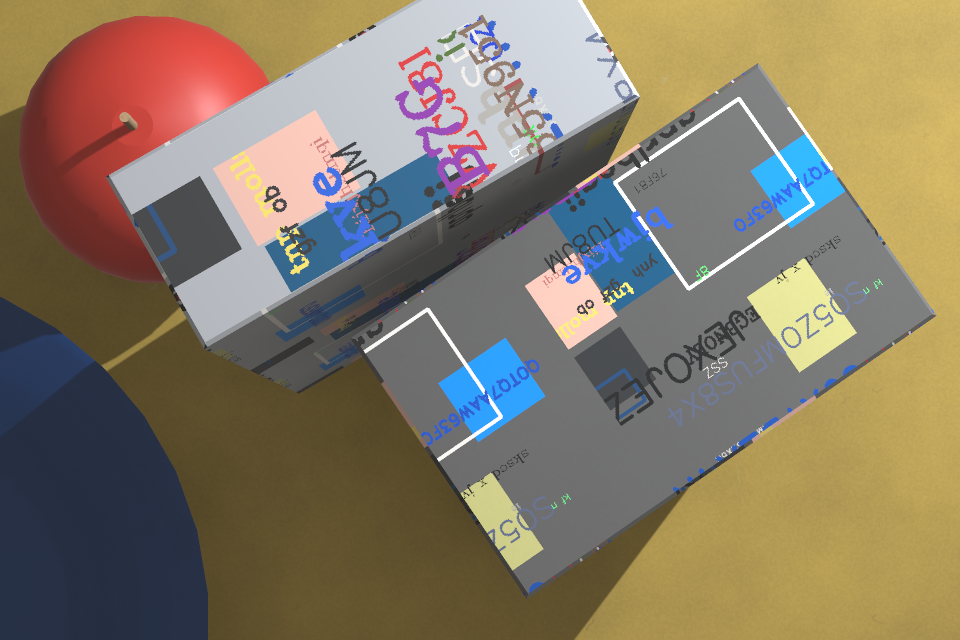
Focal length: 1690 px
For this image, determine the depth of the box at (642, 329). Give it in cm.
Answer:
32.5 cm
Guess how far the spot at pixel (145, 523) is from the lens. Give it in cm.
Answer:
46.1 cm
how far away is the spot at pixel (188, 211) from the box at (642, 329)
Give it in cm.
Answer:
8.9 cm
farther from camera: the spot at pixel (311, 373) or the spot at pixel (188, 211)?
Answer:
the spot at pixel (311, 373)
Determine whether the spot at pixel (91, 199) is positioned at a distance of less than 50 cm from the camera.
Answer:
yes
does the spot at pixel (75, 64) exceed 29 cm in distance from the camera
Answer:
yes
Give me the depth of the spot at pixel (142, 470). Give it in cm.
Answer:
45.9 cm
